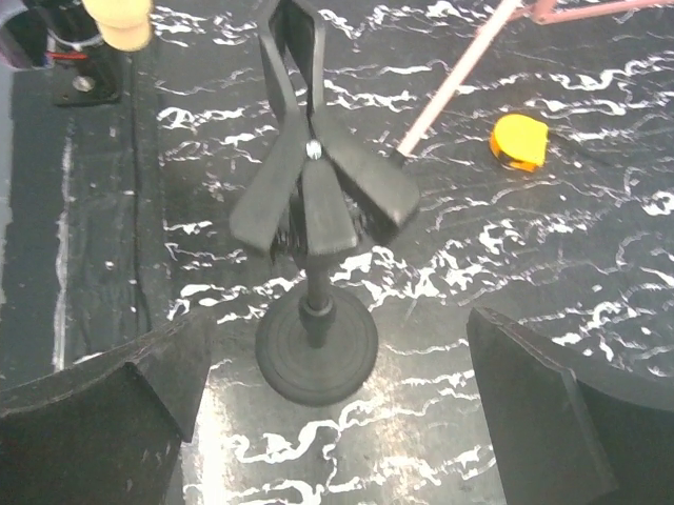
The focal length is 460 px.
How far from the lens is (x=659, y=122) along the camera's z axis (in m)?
0.53

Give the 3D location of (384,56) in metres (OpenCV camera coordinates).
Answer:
(0.057, -0.234, 0.543)

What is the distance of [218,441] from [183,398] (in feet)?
0.97

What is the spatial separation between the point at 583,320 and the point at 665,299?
0.303ft

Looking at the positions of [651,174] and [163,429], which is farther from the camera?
[651,174]

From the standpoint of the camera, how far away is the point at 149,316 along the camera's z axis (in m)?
0.42

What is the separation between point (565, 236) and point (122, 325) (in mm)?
444

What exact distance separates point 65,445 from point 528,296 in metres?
0.44

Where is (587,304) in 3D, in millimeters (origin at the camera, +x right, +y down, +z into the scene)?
(247, 51, 441)

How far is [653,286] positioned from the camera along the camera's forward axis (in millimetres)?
451

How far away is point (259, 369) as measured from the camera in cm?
40.7

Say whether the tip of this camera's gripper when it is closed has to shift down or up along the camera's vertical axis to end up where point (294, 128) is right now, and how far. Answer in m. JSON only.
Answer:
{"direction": "up", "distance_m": 0.054}

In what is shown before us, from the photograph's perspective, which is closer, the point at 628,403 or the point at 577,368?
the point at 628,403

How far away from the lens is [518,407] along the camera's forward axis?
0.10m

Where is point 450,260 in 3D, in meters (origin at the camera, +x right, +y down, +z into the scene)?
(0.113, 0.008, 0.452)

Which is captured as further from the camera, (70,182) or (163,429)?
(70,182)

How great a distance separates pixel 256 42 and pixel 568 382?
551 millimetres

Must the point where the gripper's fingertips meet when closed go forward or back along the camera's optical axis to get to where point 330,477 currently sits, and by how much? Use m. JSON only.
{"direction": "forward", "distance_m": 0.228}

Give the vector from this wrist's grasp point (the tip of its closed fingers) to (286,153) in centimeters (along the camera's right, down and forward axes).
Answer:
(-1.5, -4.7, -2.7)

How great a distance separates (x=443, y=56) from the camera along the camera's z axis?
54.7 centimetres

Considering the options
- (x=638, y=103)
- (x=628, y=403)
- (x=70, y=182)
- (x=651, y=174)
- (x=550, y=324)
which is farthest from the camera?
(x=638, y=103)

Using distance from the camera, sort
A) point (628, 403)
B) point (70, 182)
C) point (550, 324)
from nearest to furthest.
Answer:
point (628, 403)
point (550, 324)
point (70, 182)

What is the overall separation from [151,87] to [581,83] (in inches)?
19.84

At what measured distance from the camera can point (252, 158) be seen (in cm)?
48.5

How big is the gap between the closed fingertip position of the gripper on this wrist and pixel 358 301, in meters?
0.28

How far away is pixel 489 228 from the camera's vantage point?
0.47 meters

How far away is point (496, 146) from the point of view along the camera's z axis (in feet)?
1.61
